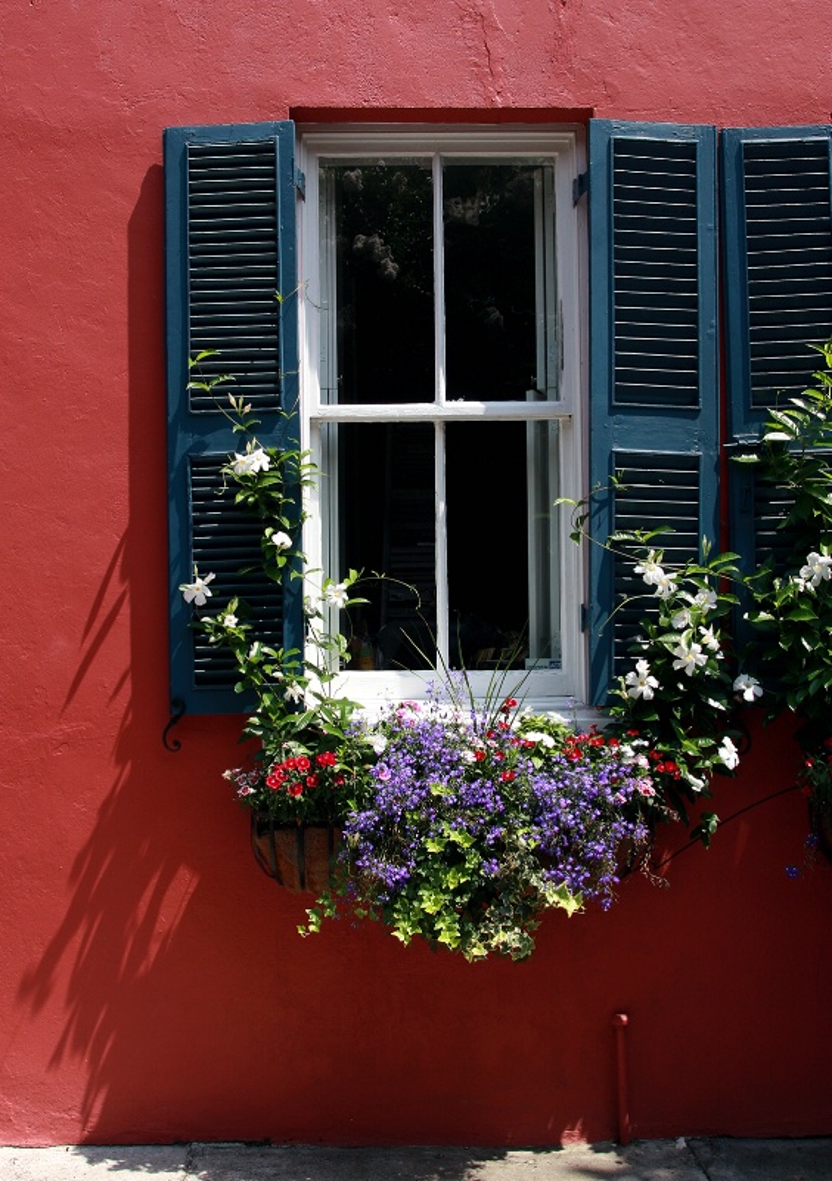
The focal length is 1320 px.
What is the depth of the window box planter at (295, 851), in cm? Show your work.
Edges: (251, 848), (339, 848)
Actual size: about 24.7 cm
Apparent size = 339 - 251 = 88 px
Depth = focal length * actual size / apparent size = 1320 * 24.7 / 88 = 370.5 cm
